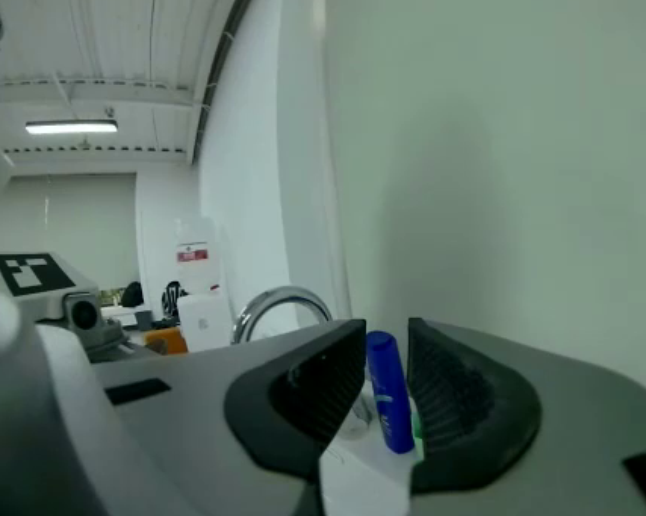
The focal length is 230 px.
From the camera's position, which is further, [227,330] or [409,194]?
[227,330]

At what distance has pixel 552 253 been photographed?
0.23 m

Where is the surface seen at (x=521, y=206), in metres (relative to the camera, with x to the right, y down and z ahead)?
(0.294, -0.065, 0.254)

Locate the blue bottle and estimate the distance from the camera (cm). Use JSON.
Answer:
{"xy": [389, 394], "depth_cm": 25.9}

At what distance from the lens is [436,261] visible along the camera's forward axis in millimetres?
407

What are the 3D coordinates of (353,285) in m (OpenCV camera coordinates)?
(0.082, 0.077, 0.643)

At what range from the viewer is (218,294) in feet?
4.78

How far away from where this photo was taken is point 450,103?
30.8 centimetres

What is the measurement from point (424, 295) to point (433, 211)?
17.9cm

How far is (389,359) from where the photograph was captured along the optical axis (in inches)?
10.03

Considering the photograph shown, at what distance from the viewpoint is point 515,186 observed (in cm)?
25.4

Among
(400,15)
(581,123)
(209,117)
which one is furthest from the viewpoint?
(209,117)

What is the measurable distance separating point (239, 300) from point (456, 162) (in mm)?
1204

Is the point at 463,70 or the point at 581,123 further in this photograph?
the point at 463,70

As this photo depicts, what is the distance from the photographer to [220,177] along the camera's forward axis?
1487 millimetres

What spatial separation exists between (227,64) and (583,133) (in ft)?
7.34

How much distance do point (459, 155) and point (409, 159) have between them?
0.12 metres

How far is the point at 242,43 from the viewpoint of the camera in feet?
3.32
